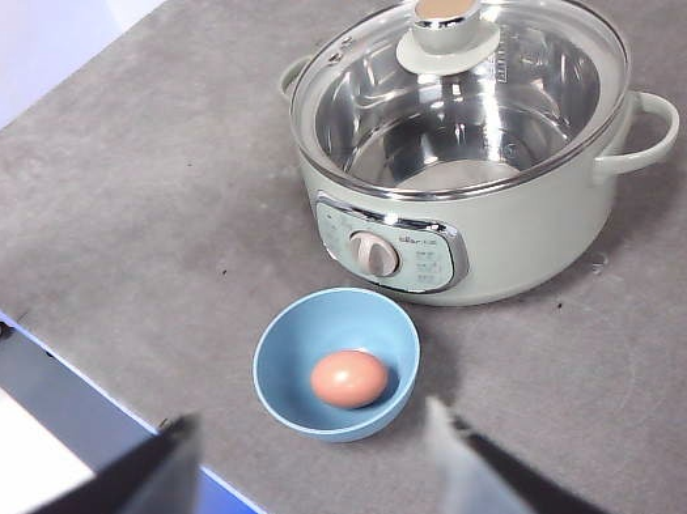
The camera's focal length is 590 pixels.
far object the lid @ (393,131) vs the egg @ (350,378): the lid
